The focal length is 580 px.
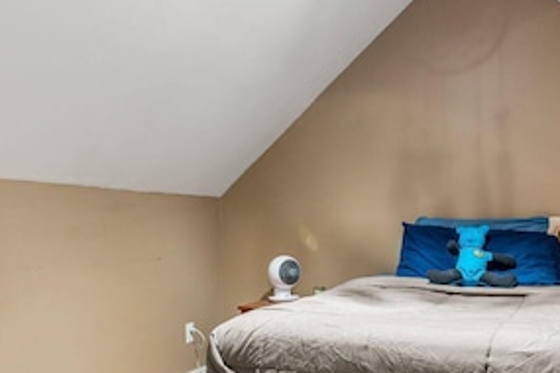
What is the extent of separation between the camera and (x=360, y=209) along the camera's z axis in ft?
13.1

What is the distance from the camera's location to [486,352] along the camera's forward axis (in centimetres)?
164

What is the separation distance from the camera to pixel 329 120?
4156 millimetres

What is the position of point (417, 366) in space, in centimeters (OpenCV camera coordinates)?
(43, 55, 170)

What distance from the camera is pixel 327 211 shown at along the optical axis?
4096mm

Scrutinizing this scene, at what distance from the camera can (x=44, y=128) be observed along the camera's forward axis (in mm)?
2632

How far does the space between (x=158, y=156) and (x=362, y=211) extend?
144 cm

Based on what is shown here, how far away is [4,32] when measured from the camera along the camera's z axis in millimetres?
2157

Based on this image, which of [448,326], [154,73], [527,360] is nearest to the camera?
[527,360]

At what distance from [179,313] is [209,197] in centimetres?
89

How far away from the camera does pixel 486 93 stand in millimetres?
3747

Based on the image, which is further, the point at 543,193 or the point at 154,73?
the point at 543,193

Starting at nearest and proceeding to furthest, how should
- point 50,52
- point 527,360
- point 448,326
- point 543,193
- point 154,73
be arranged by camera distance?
point 527,360 < point 448,326 < point 50,52 < point 154,73 < point 543,193

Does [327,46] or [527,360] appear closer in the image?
[527,360]

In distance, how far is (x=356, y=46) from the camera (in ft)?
13.3

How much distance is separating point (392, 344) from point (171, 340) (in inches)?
87.7

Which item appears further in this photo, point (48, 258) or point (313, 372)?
point (48, 258)

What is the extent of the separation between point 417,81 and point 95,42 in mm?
2243

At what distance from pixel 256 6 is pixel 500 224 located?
6.25 ft

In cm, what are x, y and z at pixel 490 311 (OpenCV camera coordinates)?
(88, 52, 229)

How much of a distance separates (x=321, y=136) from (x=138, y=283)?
162 cm

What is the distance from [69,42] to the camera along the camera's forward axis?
238 cm

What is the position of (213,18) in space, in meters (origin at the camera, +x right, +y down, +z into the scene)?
(-0.30, -0.77, 2.84)
